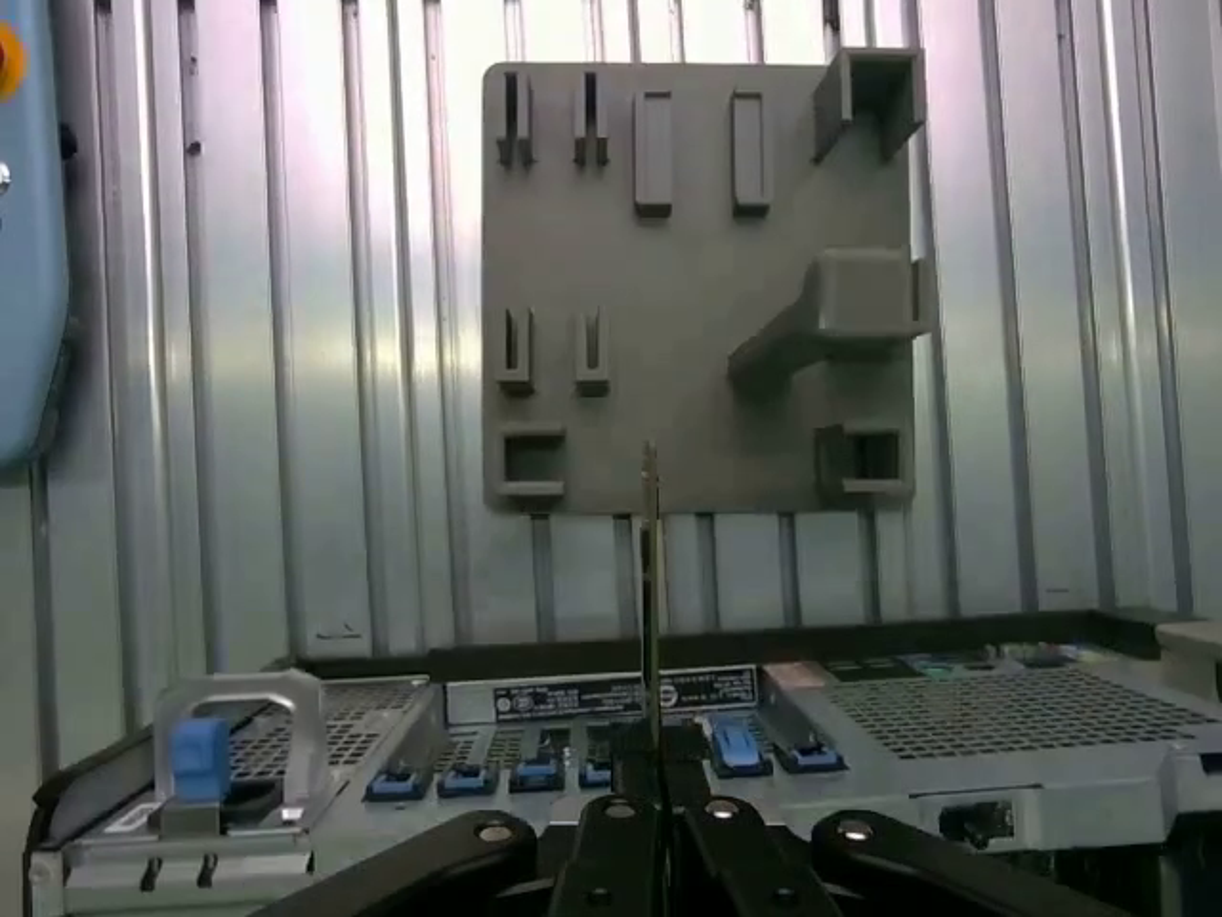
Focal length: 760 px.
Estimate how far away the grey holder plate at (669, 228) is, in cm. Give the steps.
True span ≈ 21.5 cm
Opposite edges: (704, 67), (709, 510)
Span in pixels = sqrt((709 - 704)^2 + (510 - 67)^2) = 443 px
Distance = focal length * true span / span in pixels = 760 * 21.5 / 443 = 36.9 cm
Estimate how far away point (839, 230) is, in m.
0.36
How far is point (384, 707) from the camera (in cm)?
30.6
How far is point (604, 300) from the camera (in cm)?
35.9
